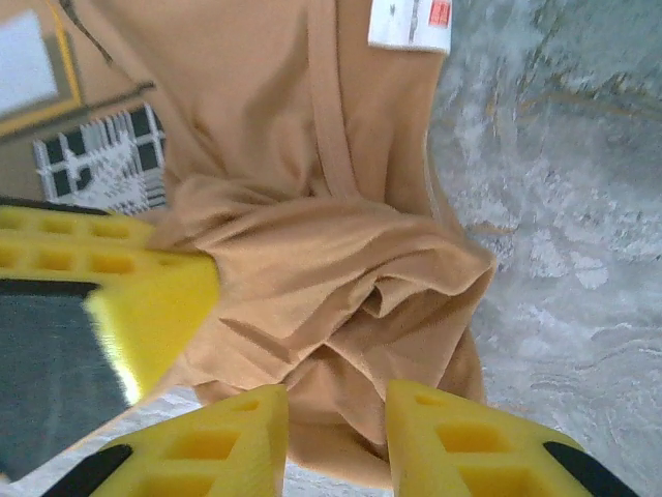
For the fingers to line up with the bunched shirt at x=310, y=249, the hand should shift 0.007 metres left.
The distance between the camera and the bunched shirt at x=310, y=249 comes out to 0.117 metres.
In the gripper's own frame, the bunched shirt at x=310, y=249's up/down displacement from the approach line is 0.022 metres up.
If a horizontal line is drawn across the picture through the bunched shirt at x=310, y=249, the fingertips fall below it.
